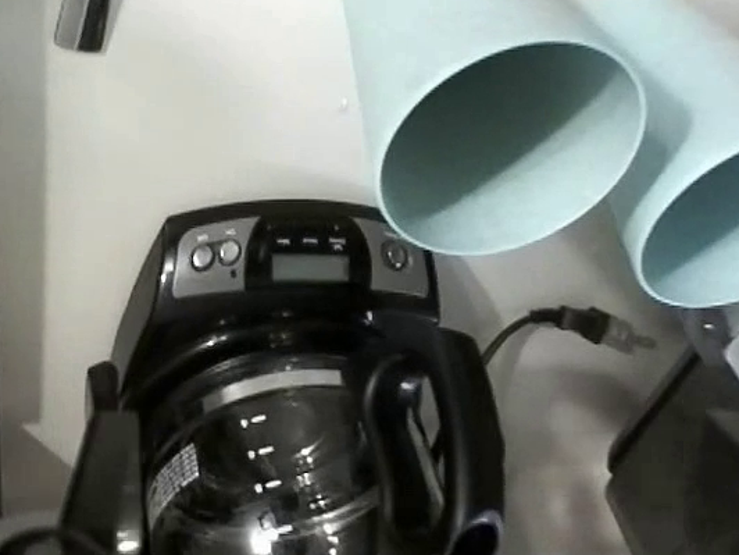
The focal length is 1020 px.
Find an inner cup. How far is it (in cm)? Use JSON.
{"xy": [510, 149], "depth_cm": 38.1}
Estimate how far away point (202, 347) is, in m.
0.478
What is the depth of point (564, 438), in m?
0.704
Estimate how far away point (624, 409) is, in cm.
68.6
